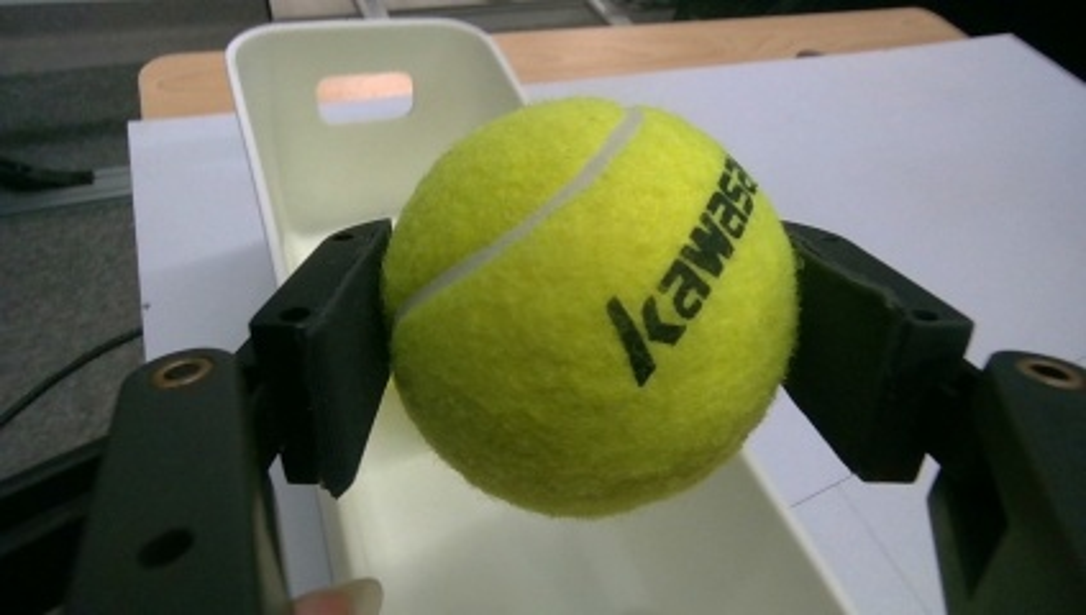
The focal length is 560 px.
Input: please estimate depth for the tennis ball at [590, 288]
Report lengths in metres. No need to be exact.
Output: 0.07
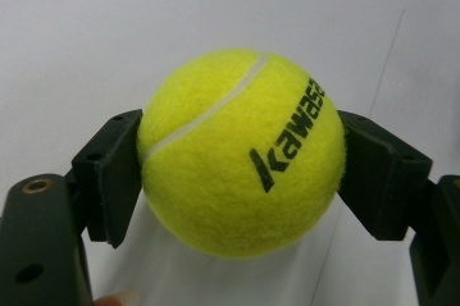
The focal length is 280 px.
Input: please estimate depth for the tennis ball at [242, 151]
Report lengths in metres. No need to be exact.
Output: 0.07
